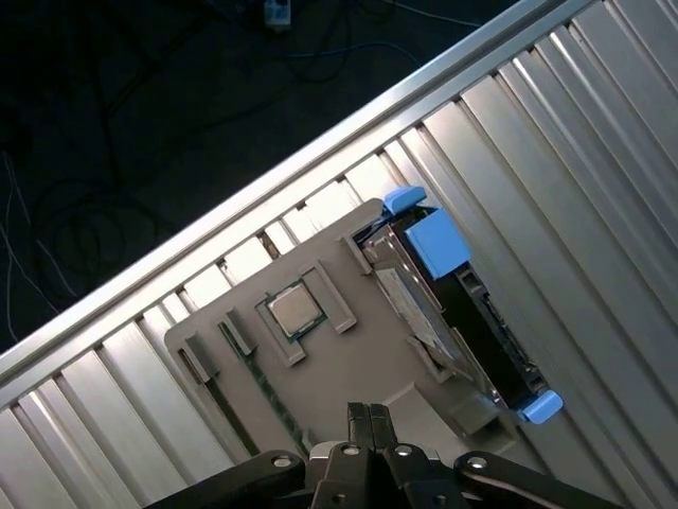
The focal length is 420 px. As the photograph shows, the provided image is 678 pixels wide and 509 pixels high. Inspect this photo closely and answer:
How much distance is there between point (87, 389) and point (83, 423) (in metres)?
0.027

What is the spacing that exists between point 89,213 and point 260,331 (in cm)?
103.0

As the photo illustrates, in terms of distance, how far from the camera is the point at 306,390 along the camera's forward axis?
0.330 metres

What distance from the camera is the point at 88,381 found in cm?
33.2

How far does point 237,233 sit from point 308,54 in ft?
3.255

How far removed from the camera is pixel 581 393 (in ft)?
1.127

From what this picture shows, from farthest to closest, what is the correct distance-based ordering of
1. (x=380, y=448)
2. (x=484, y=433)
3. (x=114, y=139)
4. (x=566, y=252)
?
(x=114, y=139), (x=566, y=252), (x=484, y=433), (x=380, y=448)

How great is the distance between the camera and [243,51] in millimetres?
1153

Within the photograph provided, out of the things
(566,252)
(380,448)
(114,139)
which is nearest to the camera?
(380,448)

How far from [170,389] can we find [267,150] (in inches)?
36.04

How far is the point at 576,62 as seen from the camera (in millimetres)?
354

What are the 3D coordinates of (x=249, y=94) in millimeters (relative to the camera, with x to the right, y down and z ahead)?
(-248, -456, 1152)

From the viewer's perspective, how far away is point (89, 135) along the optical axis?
113.0 cm

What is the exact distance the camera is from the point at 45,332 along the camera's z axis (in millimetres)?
331

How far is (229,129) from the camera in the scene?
3.764ft

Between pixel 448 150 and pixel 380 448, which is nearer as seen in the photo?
pixel 380 448

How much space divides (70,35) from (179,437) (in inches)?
49.28

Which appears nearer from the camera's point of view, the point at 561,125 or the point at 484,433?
the point at 484,433

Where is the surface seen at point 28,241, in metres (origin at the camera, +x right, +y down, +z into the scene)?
(-0.850, -0.052, 1.132)

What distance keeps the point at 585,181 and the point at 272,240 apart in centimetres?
26.6

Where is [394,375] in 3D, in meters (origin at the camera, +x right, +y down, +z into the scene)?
(0.044, 0.092, 0.333)

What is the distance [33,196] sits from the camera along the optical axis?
113.1cm
